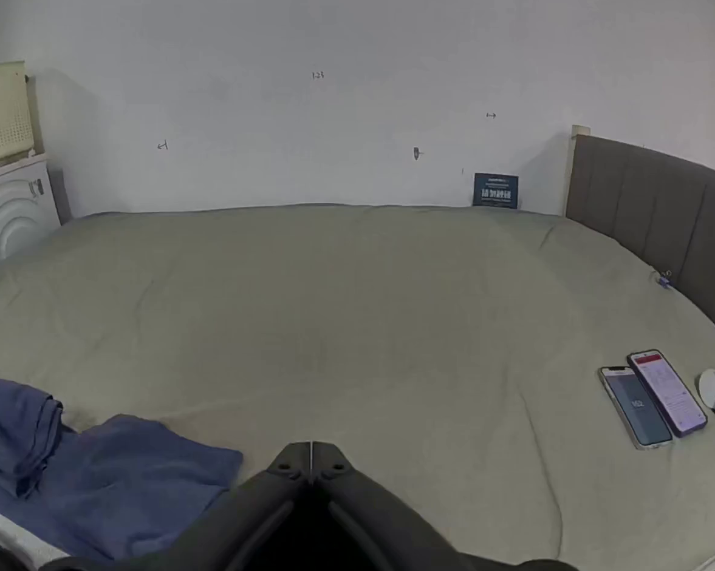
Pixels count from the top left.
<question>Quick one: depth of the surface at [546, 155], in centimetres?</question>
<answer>113.6</answer>
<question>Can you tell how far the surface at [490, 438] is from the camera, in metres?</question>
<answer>0.334</answer>
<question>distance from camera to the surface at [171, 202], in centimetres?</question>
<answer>124.8</answer>
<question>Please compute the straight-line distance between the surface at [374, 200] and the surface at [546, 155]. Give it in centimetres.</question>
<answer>68.9</answer>
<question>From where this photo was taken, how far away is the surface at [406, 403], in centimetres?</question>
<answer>38.2</answer>
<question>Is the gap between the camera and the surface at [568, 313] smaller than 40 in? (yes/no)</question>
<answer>yes</answer>
